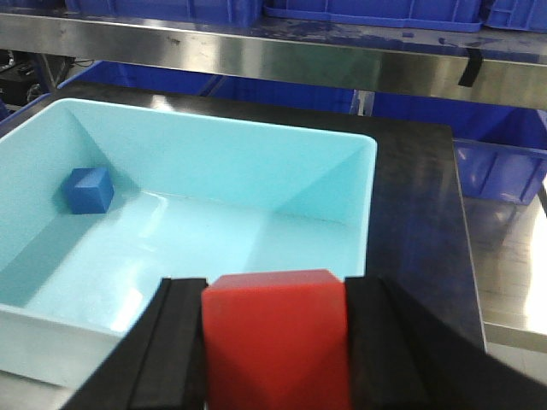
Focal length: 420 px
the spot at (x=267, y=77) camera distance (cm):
61
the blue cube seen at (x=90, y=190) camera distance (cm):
42
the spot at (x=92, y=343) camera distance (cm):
24
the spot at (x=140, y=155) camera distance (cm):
44
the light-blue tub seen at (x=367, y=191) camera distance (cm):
32
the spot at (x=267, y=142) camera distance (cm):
40
